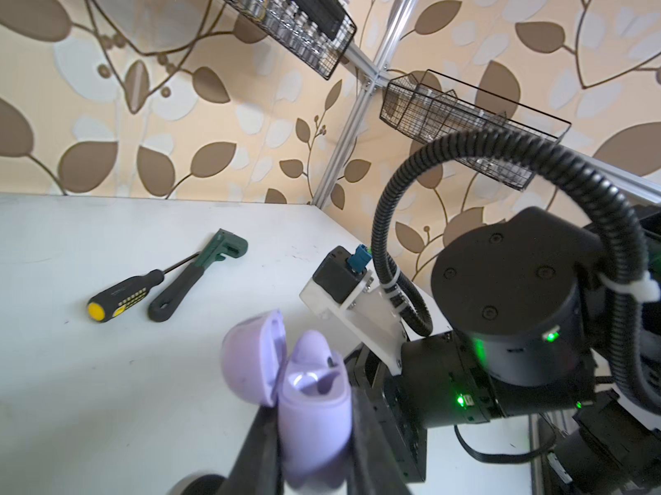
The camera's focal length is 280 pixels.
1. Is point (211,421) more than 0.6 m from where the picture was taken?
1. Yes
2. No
2
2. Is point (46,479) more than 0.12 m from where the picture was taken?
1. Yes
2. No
1
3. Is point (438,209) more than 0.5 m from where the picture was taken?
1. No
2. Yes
2
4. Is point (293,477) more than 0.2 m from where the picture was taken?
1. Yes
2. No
2
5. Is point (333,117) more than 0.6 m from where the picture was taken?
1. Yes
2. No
1
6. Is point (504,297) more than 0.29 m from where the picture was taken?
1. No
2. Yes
1
